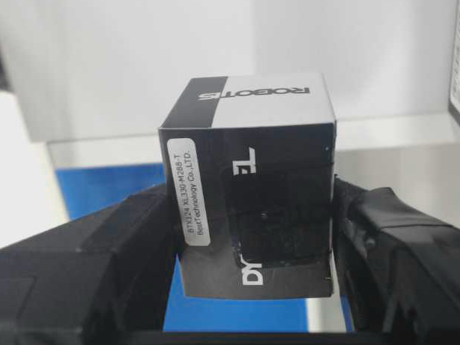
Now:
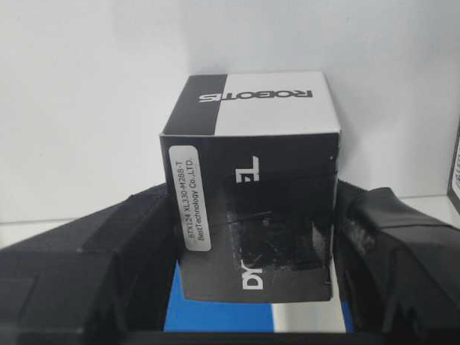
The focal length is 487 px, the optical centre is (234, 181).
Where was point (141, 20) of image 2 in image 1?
out of view
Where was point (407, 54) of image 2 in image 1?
out of view
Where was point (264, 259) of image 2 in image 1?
moved
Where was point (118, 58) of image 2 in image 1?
out of view
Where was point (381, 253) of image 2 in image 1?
on the gripper
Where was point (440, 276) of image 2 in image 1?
on the gripper
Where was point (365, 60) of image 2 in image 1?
out of view
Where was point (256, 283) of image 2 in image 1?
moved
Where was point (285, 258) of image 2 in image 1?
moved
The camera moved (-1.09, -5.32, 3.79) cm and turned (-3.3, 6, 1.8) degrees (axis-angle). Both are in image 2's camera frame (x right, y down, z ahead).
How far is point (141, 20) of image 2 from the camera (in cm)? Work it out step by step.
In image 1: out of view, so can't triangulate
Depth by eye ~ 16.8 cm
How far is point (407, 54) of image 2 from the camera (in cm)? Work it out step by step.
In image 1: out of view, so can't triangulate
Depth by eye ~ 16.9 cm
